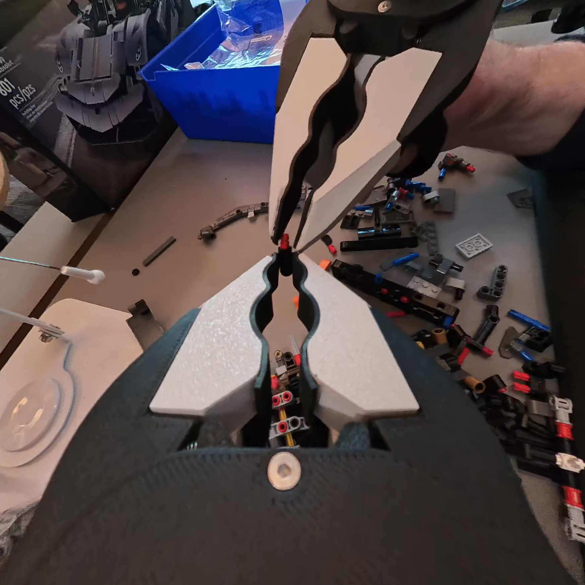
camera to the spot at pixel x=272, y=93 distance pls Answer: I'd say 0.304 m.
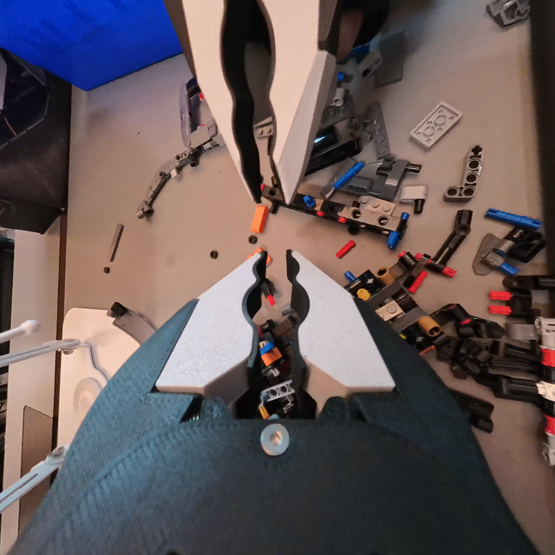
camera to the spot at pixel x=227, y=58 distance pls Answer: I'd say 0.106 m.
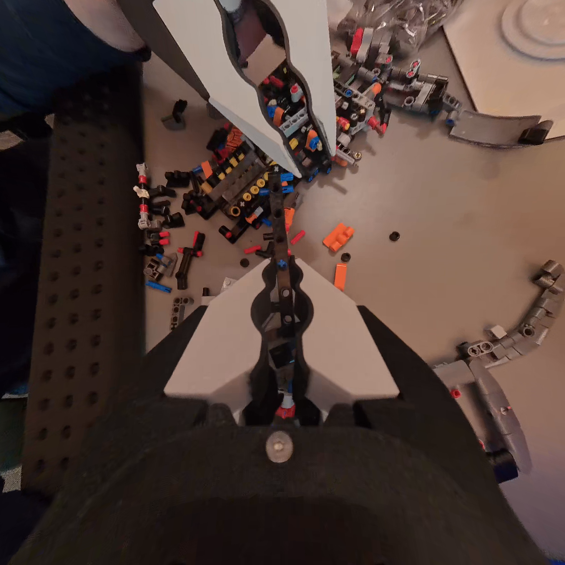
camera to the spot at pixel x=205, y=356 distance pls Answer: I'd say 0.073 m.
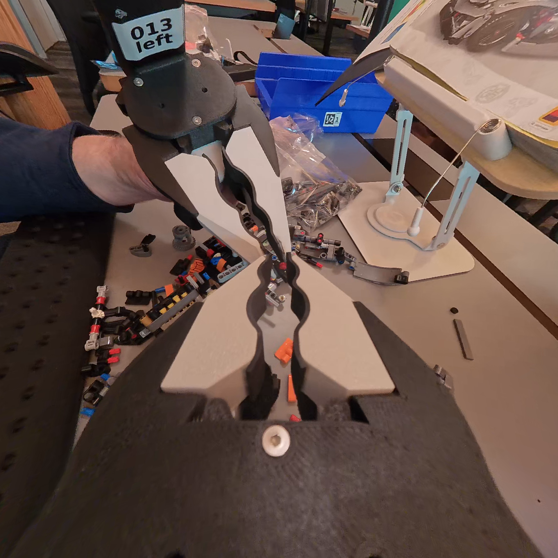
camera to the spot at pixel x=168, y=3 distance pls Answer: I'd say 0.120 m.
